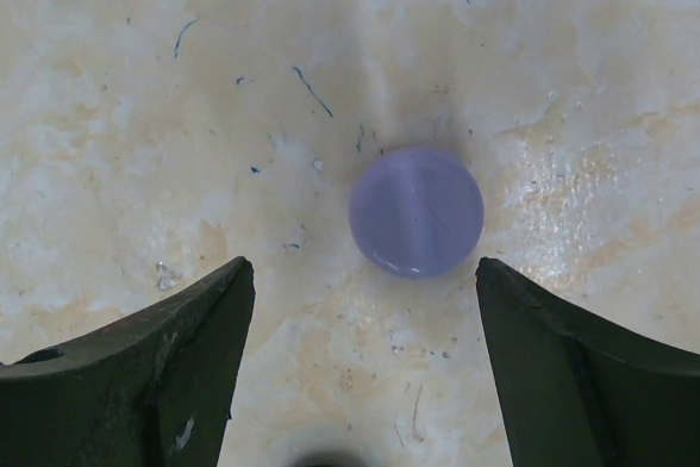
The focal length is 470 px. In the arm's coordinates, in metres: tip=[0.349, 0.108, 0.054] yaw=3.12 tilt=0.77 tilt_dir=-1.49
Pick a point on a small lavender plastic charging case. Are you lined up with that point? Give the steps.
Small lavender plastic charging case: at (417, 205)
Spot straight below the gripper: (376, 249)
Offset right in the picture: about 0.015 m
Offset up in the picture: about 0.017 m
Picture right, in the arm's axes = (cos(yaw), sin(yaw)) = (cos(3.12), sin(3.12)) = (-1.000, 0.022)
Picture up, in the arm's axes = (-sin(yaw), cos(yaw)) = (-0.022, -1.000)
Move = offset right * picture right + offset up * picture up = 0.015 * (-1.000, 0.022) + 0.017 * (-0.022, -1.000) = (-0.015, -0.017) m
Goal = tip + move = (0.349, 0.108) + (-0.015, -0.017) = (0.334, 0.091) m
Length of the move = sqrt((-0.015)^2 + (-0.017)^2) = 0.023 m
Lined up (within 0.02 m)? 0.023 >= 0.02, so no
